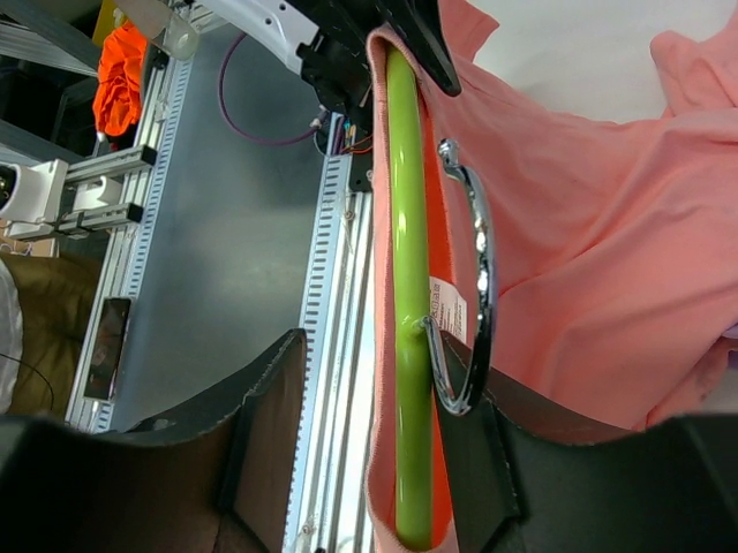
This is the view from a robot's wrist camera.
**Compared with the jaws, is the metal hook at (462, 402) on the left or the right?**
Right

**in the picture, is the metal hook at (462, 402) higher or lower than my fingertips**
Lower

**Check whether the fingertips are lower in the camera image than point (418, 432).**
No

